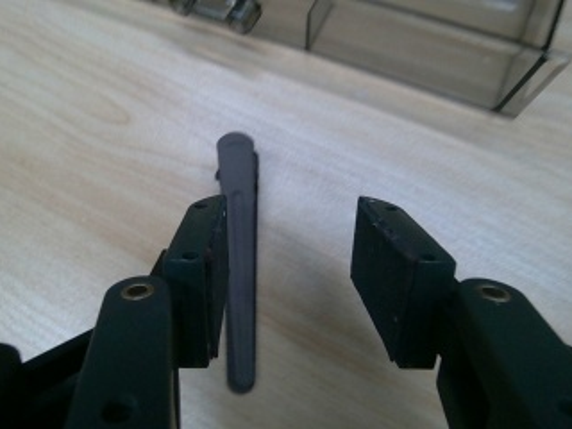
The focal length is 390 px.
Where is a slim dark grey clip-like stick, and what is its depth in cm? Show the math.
Position in the image: (238, 249)
Edges: (237, 133), (237, 392)
Size in the image = 392 - 133 = 259 px
Actual size ≈ 8.5 cm
Depth = focal length · actual size / size in the image = 390 · 8.5 / 259 = 12.8 cm
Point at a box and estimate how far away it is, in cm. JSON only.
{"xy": [419, 45], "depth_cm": 12.2}
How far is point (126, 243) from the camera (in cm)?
12.9
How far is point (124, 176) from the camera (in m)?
0.138
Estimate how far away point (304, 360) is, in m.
0.112
